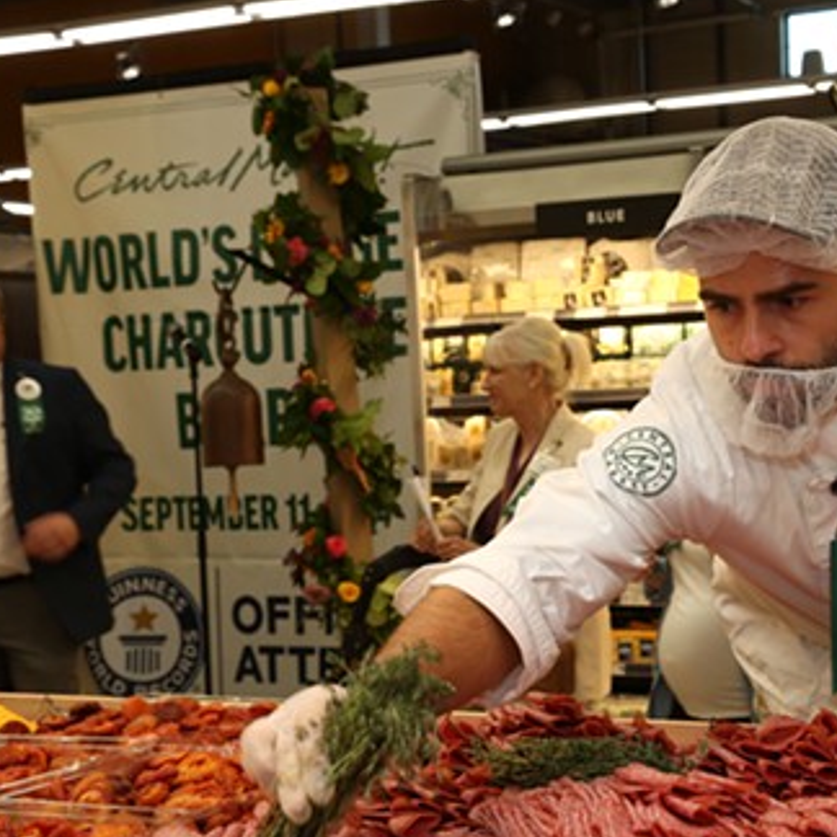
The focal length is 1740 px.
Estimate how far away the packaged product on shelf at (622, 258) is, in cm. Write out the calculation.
Edges: (589, 265), (654, 252)
True size ≈ 27.4 cm
Apparent size = √((654 − 589)² + (265 − 252)²) = 66 px
Distance = focal length × true size ÷ apparent size = 1740 × 27.4 ÷ 66 = 722.4 cm
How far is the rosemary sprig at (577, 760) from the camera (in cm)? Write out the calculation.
Edges: (484, 768), (665, 745)
True size ≈ 24.0 cm
Apparent size = √((665 − 484)² + (768 − 745)²) = 182 px
Distance = focal length × true size ÷ apparent size = 1740 × 24.0 ÷ 182 = 229.5 cm
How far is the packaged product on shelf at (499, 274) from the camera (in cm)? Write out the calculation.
Edges: (495, 242), (495, 315)
True size ≈ 30.8 cm
Apparent size = 315 − 242 = 73 px
Distance = focal length × true size ÷ apparent size = 1740 × 30.8 ÷ 73 = 734.1 cm
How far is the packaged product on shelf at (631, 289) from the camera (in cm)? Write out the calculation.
Edges: (608, 289), (652, 289)
True size ≈ 17.6 cm
Apparent size = 652 − 608 = 44 px
Distance = focal length × true size ÷ apparent size = 1740 × 17.6 ÷ 44 = 696.0 cm
